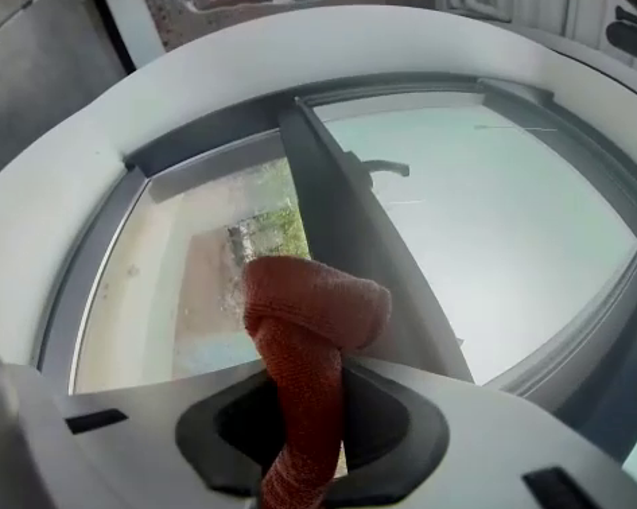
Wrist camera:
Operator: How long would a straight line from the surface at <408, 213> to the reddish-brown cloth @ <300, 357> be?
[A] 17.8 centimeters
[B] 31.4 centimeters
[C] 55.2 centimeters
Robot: B
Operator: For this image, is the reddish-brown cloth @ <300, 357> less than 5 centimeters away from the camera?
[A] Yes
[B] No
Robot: B
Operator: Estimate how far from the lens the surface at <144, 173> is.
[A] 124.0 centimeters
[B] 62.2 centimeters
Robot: B
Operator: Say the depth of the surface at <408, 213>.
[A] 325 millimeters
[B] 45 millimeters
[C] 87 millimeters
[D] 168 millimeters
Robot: A
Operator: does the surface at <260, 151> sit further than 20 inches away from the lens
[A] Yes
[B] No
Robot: A
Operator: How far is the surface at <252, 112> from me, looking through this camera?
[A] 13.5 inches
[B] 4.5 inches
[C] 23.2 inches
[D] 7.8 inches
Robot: C
